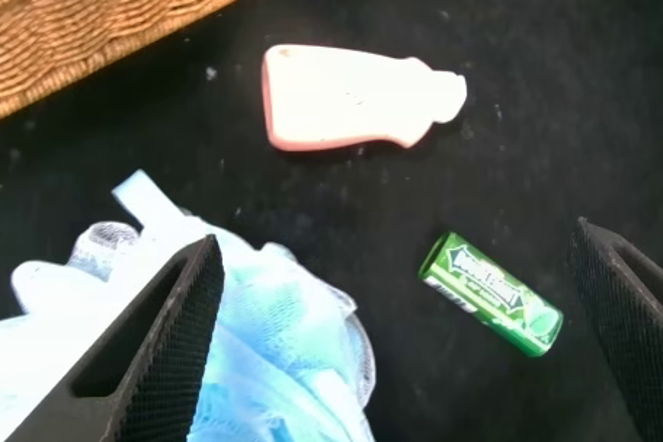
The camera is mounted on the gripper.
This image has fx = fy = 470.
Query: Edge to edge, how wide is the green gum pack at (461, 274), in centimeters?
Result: about 2.9 cm
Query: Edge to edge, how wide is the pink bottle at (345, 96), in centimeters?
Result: about 4.6 cm
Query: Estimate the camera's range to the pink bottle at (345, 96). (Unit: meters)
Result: about 0.241 m
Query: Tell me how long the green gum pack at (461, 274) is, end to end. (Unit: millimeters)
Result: about 82 mm
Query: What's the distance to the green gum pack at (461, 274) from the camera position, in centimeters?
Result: about 24.9 cm
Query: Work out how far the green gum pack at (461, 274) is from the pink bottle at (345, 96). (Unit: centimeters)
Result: about 11.0 cm
